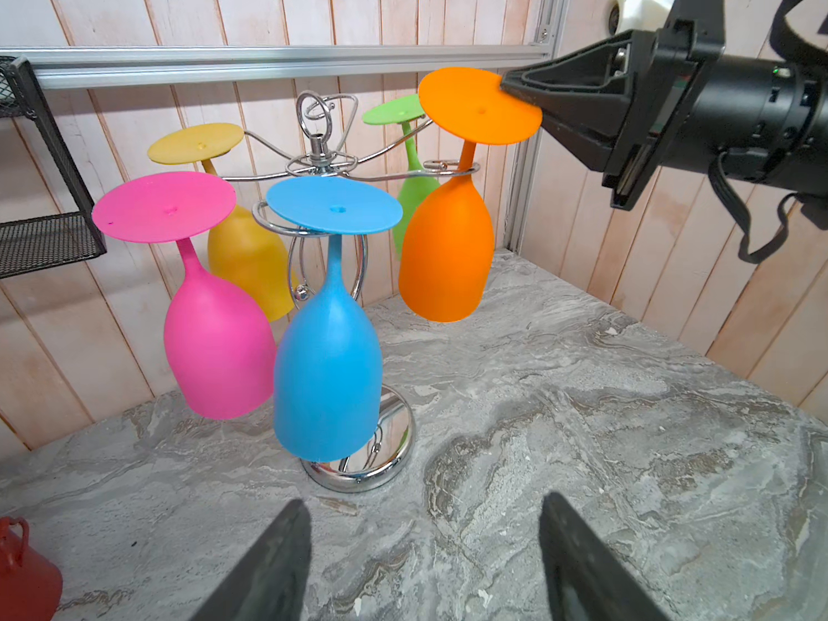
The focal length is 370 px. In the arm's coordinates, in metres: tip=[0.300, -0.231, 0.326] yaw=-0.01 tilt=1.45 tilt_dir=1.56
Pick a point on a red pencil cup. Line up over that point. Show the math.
Red pencil cup: pixel (0, 586)
Going straight down, the gripper lands: below the image
Gap right in the image ≈ -0.324 m
Gap up in the image ≈ 0.079 m
Image right, in the arm's axes = (cos(yaw), sin(yaw)) = (cos(-0.01), sin(-0.01)) = (1.000, -0.010)
Image up, in the arm's axes = (-sin(yaw), cos(yaw)) = (0.010, 1.000)
Move = gap right * image right + gap up * image up = -0.324 * (1.000, -0.010) + 0.079 * (0.010, 1.000) = (-0.323, 0.082) m
New position = tip + move = (0.300, -0.231) + (-0.323, 0.082) = (-0.023, -0.149) m
Length of the move = sqrt((-0.323)^2 + 0.082^2) = 0.333 m
Lined up already (within 0.02 m)? 0.333 >= 0.02, so no
